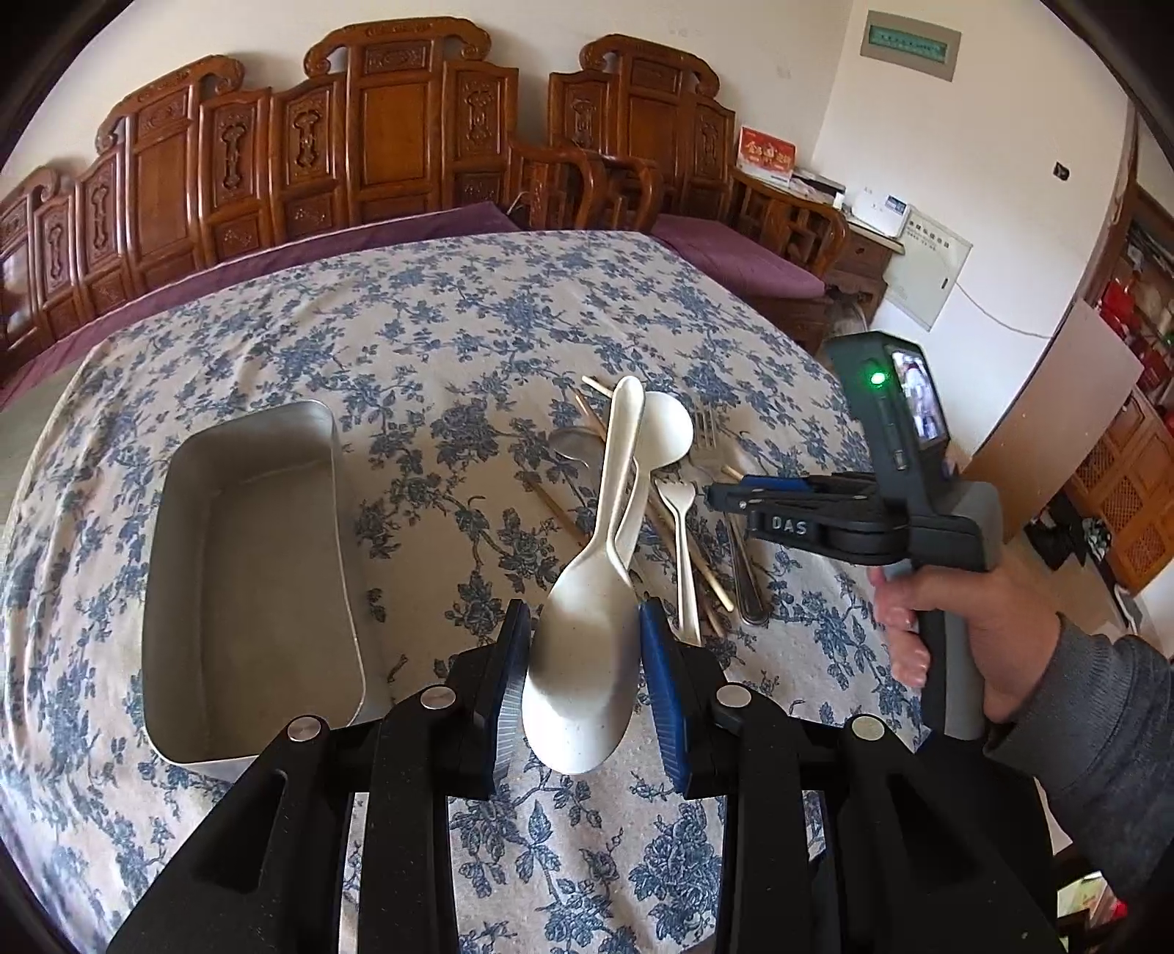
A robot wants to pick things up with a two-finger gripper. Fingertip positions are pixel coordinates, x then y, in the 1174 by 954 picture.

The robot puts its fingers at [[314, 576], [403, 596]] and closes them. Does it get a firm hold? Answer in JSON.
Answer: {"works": true}

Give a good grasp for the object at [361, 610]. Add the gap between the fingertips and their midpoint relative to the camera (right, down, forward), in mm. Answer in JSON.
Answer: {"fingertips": [[338, 610], [384, 599]], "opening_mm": 25, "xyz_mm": [-111, 52, 199]}

